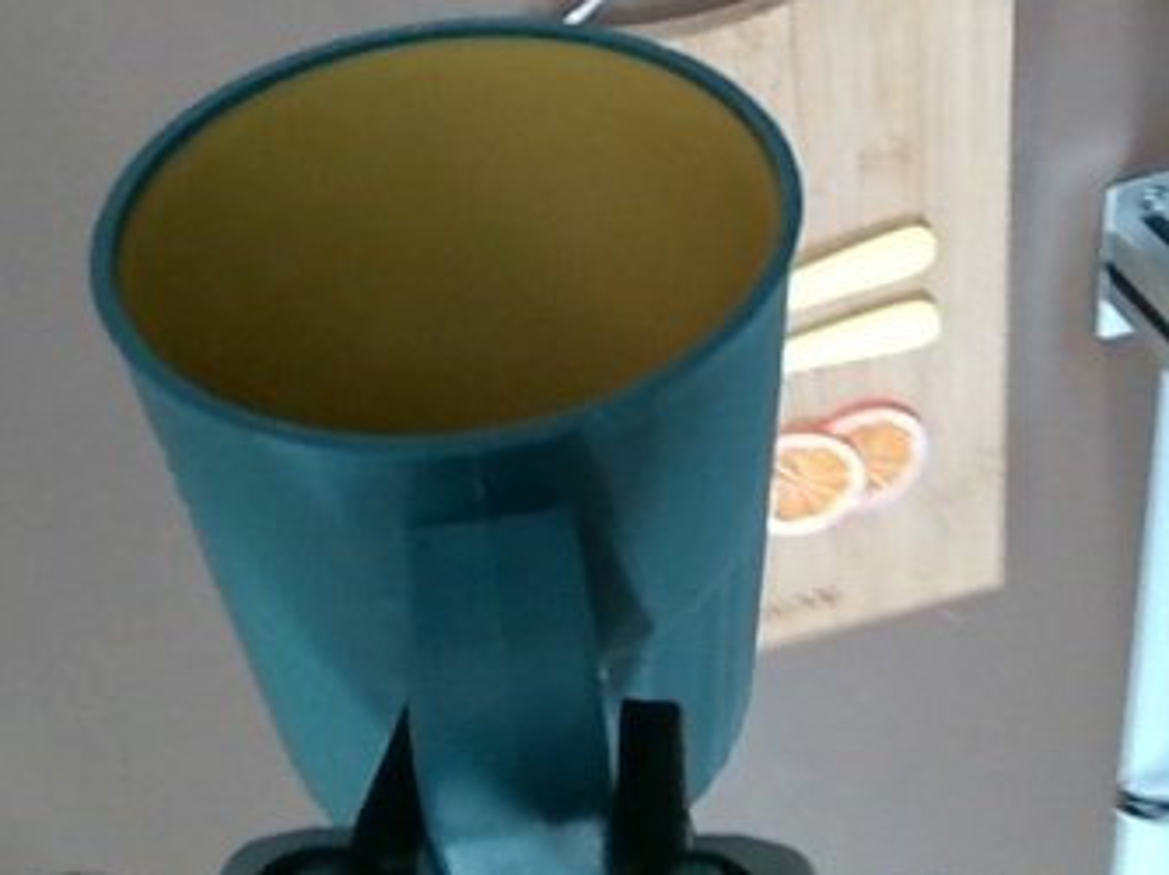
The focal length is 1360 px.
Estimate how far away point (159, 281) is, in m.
0.16
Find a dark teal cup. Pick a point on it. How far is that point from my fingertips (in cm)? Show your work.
Where the fingertips would meet: at (538, 832), depth: about 16.4 cm
Dark teal cup: at (439, 285), depth: about 19.9 cm
Ahead = object depth - fingertip depth = 19.9 - 16.4 = 3.5 cm
Right of the fingertips: about -1.7 cm
Down from the fingertips: about -6.7 cm
Total distance = sqrt(ahead^2 + right^2 + down^2) = sqrt(3.5^2 + (-1.7)^2 + (-6.7)^2) = 7.7 cm
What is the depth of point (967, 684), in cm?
73.4
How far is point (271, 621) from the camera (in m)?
0.15
